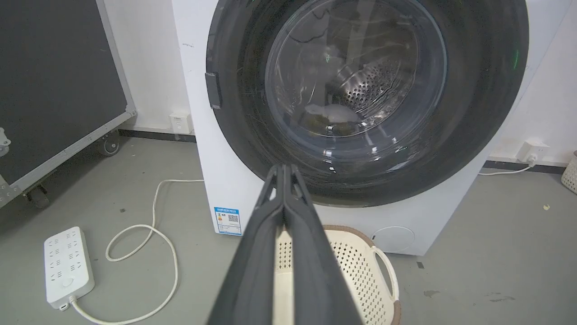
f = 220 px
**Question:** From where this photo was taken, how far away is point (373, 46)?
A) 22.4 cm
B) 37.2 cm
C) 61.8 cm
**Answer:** B)

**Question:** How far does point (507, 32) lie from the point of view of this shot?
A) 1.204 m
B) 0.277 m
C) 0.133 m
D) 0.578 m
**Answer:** B)

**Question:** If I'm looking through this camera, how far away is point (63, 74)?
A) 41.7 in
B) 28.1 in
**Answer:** B)

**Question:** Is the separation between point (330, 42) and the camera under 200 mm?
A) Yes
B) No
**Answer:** B)

